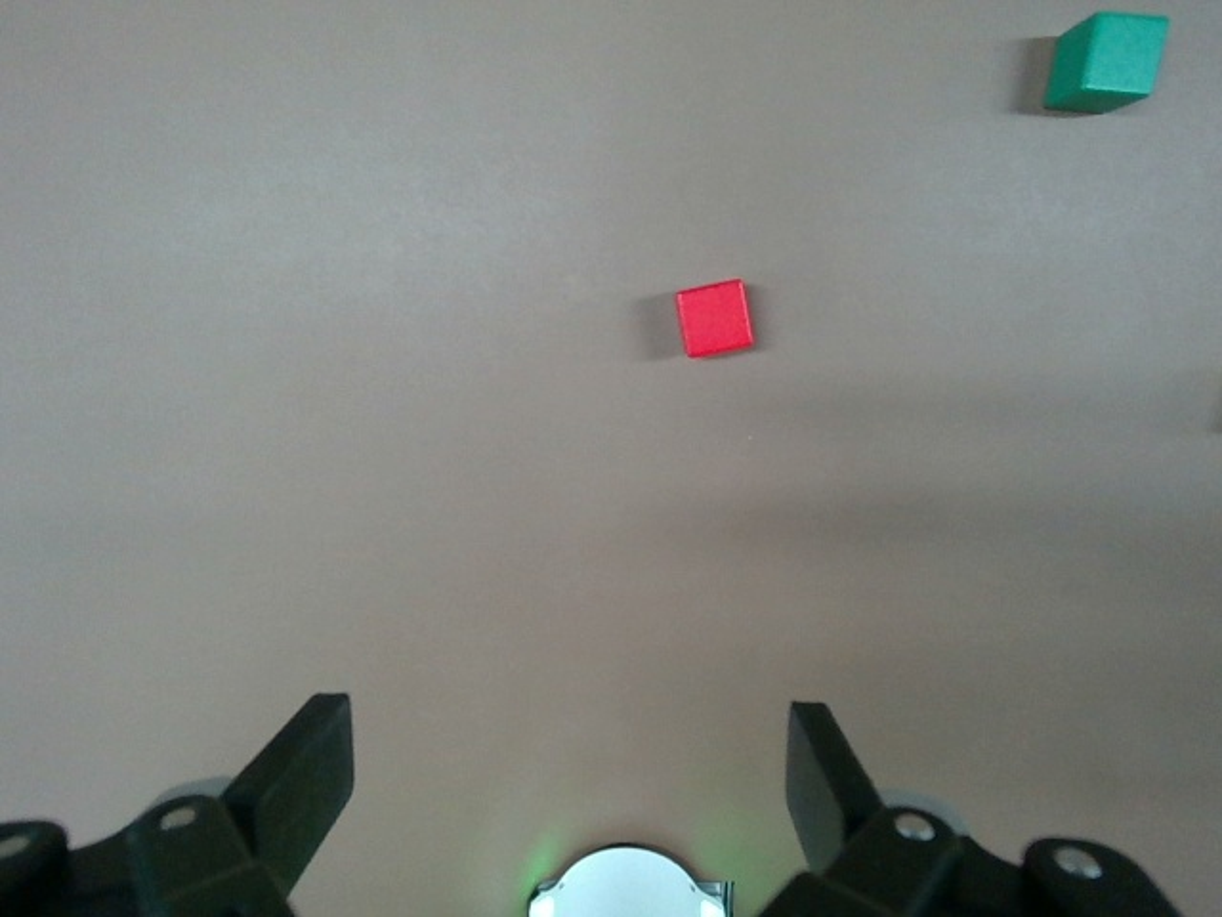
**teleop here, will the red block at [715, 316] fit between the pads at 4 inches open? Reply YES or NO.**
YES

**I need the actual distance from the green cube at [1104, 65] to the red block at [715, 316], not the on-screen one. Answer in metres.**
Looks like 0.314 metres.

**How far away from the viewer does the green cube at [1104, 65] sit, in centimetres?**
50.6 centimetres from the camera.

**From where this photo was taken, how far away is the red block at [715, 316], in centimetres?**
The depth is 55.0 centimetres.

